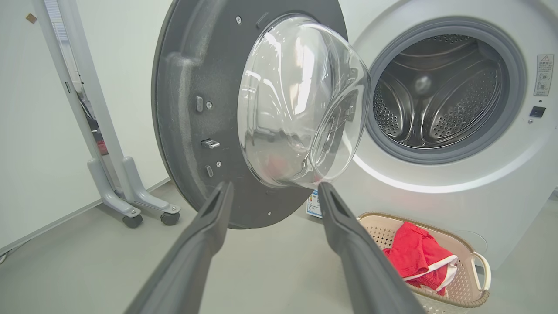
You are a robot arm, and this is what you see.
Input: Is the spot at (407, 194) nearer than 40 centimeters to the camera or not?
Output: No
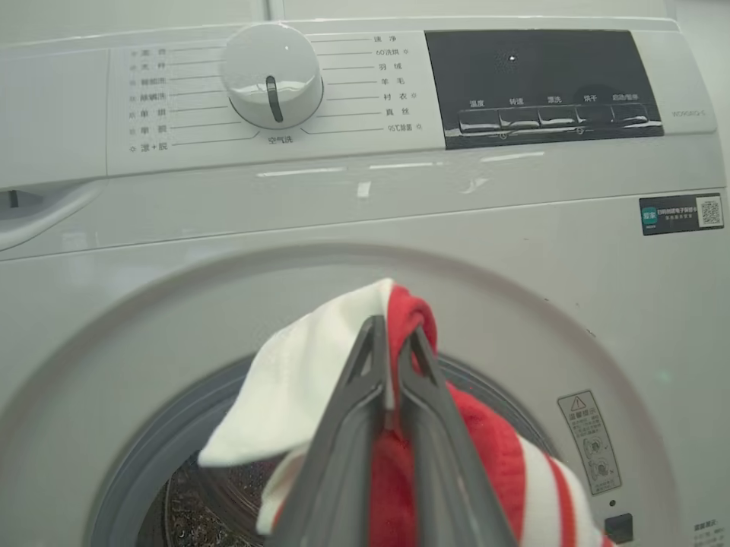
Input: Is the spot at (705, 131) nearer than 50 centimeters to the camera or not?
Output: Yes
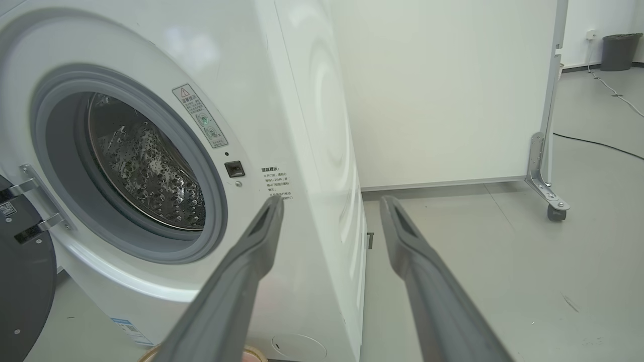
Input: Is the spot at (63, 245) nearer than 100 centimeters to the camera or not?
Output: Yes
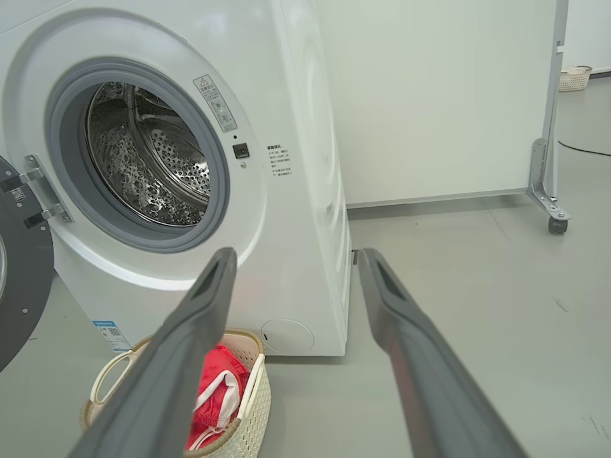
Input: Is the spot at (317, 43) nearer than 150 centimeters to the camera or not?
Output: Yes
